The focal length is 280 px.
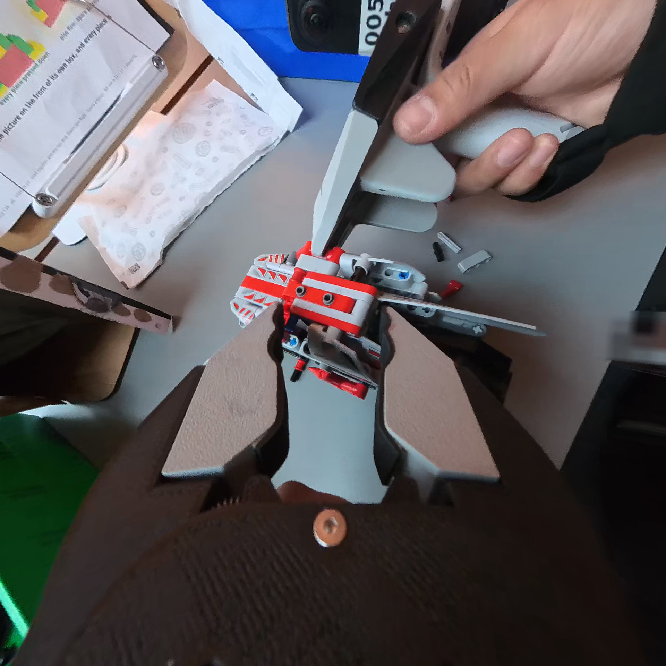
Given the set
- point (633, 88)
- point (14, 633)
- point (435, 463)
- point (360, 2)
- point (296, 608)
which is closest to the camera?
point (296, 608)

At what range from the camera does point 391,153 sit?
0.447 ft

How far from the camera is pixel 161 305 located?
29.0 cm

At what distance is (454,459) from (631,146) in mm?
300

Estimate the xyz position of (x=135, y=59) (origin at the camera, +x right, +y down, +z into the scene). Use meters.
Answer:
(-0.212, -0.293, 0.300)

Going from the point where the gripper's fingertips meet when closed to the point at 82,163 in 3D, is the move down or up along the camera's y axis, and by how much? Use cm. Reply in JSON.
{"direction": "up", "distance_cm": 15.6}

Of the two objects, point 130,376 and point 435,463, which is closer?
point 435,463

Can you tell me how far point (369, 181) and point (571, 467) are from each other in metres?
0.26

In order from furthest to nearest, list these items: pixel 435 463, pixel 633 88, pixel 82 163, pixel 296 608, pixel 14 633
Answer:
1. pixel 82 163
2. pixel 14 633
3. pixel 633 88
4. pixel 435 463
5. pixel 296 608

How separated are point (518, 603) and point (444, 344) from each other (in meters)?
0.11

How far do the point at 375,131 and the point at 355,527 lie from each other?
147mm

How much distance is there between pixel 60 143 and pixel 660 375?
0.57 meters

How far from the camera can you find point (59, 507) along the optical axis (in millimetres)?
180

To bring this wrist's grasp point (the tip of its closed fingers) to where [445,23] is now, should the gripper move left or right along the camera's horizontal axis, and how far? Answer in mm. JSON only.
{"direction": "right", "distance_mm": 53}

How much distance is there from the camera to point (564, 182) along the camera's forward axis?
15.5 cm

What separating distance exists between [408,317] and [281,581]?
0.388ft

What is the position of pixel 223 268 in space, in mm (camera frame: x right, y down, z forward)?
(-112, -65, 284)

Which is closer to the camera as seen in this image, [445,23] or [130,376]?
[445,23]

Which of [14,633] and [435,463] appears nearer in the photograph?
[435,463]

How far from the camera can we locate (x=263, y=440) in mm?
69

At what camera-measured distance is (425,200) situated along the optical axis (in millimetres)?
138

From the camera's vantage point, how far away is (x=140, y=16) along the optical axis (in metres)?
0.30

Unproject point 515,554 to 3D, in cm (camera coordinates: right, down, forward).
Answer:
(3.1, 3.8, 4.7)

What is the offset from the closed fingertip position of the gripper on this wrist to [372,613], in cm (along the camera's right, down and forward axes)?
(0.6, 5.6, -11.2)

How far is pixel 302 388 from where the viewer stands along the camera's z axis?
8.69 inches

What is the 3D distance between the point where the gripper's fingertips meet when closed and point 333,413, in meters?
0.09

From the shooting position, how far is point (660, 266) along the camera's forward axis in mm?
251
